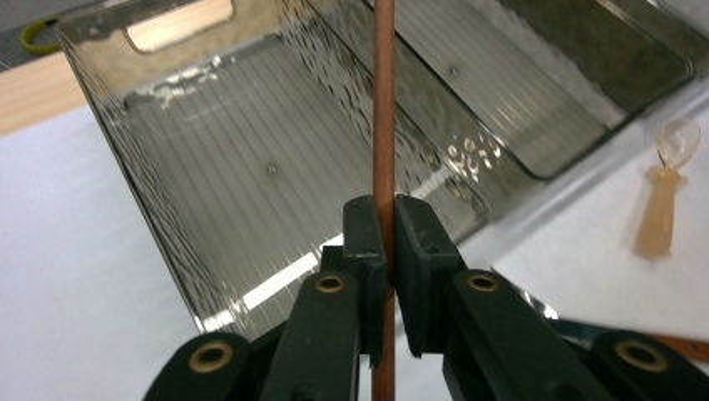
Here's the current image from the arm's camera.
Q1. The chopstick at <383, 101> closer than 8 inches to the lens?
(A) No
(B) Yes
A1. (B)

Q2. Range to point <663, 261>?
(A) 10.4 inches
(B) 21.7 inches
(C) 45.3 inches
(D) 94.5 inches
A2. (A)

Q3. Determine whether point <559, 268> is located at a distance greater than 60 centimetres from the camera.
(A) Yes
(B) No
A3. (B)

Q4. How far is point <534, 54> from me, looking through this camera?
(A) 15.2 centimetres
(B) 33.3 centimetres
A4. (B)

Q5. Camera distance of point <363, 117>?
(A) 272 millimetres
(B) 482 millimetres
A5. (A)

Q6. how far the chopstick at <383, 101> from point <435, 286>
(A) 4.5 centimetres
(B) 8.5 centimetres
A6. (A)

